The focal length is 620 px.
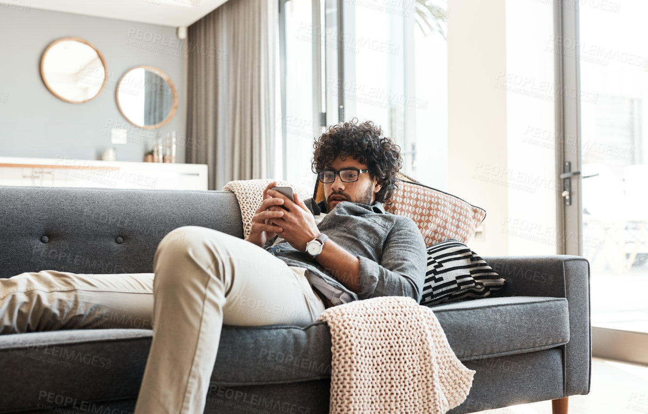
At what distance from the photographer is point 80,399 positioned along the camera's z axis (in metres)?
1.10

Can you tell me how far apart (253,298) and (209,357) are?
0.54ft

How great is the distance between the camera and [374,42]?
14.8 feet

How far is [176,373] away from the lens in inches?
40.7

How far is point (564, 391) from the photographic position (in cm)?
171

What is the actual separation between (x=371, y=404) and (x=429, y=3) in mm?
3729

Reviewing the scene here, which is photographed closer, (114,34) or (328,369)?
(328,369)

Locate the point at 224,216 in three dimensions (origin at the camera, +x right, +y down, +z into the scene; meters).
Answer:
(-0.32, 0.03, 2.01)

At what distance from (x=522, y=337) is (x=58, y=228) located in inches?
52.0

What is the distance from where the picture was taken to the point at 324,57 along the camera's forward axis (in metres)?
4.64

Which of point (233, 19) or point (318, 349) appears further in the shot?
point (233, 19)

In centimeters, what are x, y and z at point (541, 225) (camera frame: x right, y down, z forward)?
(115, 10, 331)

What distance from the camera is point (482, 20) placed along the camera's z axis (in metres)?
3.47

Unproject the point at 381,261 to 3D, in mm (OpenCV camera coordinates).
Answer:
(151, 146, 1645)

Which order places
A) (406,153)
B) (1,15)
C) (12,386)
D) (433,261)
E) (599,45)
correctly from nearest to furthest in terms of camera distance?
(12,386)
(433,261)
(599,45)
(406,153)
(1,15)

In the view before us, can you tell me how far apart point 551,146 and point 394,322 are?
7.76ft

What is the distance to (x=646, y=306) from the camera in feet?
9.61

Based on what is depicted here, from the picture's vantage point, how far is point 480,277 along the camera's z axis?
1842mm

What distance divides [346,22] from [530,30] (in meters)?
1.50

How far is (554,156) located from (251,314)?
8.56ft

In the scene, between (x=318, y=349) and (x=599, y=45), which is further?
(x=599, y=45)

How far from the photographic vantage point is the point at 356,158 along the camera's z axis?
1.84m

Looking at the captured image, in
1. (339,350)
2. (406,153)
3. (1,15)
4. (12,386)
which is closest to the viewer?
(12,386)
